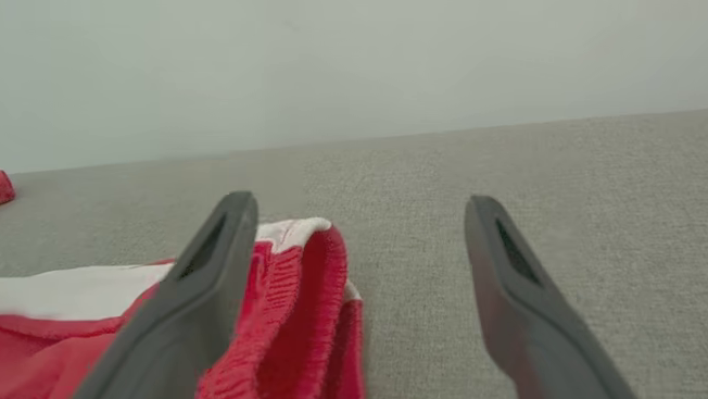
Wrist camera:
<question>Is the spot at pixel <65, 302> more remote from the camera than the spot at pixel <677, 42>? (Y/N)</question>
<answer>N</answer>
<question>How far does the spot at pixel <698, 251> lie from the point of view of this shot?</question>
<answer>approx. 235 mm</answer>
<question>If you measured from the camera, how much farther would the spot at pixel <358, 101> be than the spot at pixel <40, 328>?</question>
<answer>approx. 356 mm</answer>
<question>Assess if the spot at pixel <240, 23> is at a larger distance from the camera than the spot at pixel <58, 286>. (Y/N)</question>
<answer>Y</answer>
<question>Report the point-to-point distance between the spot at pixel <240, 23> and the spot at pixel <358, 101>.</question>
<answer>approx. 161 mm</answer>
